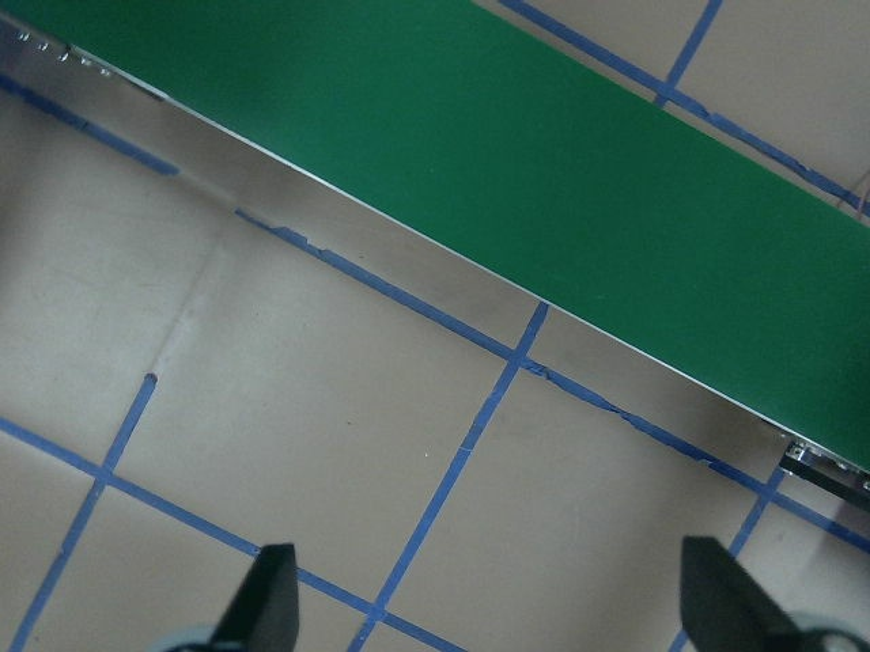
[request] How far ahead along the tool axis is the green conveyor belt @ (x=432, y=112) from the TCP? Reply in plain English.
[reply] Estimated 274 mm.
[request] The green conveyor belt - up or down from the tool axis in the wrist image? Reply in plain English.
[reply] Up in the wrist-cam view.
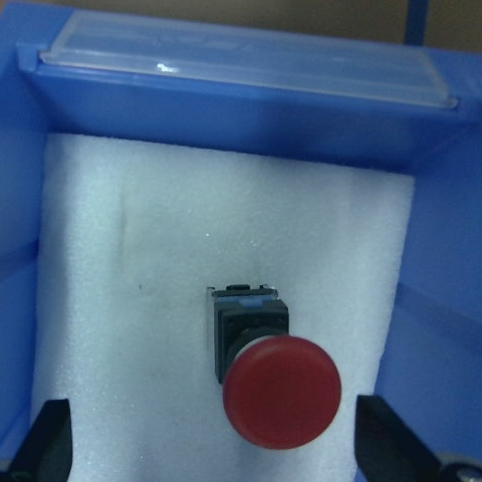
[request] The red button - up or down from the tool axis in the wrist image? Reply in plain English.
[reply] Up in the wrist-cam view.
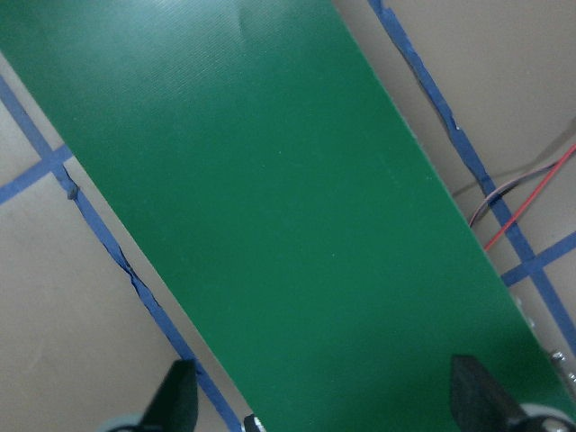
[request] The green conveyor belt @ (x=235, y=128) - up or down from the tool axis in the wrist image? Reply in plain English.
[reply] Up in the wrist-cam view.
